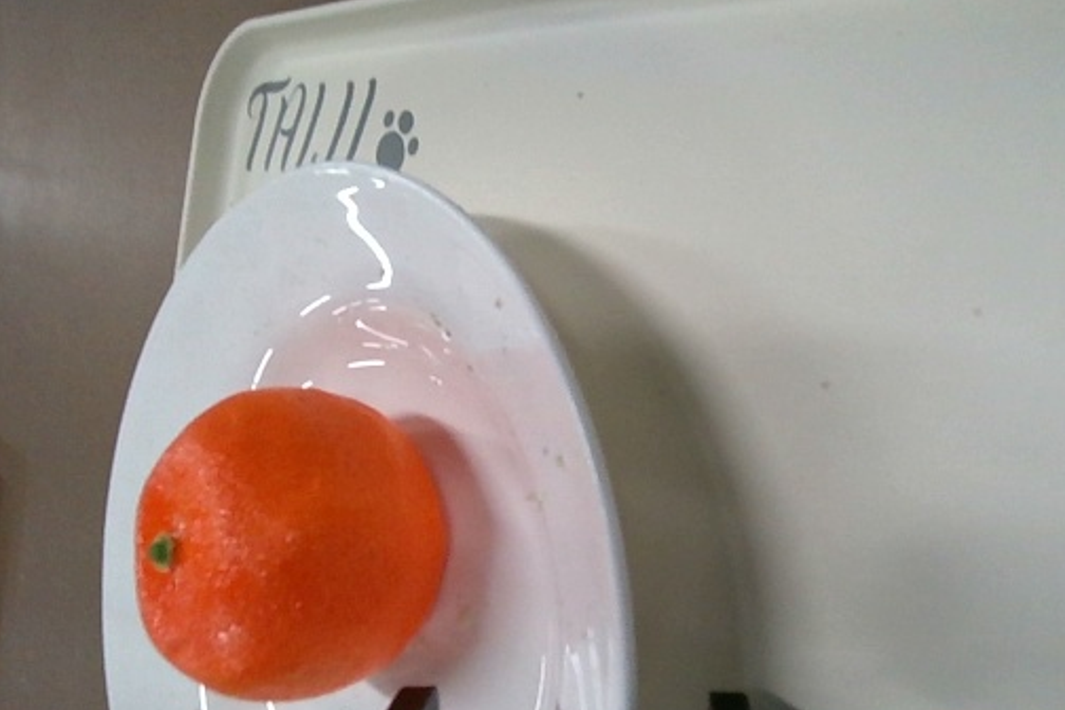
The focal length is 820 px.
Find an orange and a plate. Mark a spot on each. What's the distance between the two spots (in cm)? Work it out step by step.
Orange: pixel (290, 516), depth ≈ 16.9 cm
Plate: pixel (345, 279), depth ≈ 20.3 cm
Gap in the image plane ≈ 5.6 cm
Depth gap = 20.3 − 16.9 = 3.4 cm
Distance = √(gap in the image plane² + depth gap²) = √(5.6² + 3.4²) = 6.6 cm
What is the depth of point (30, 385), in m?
0.448
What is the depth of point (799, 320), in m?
0.155
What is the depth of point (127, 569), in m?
0.259
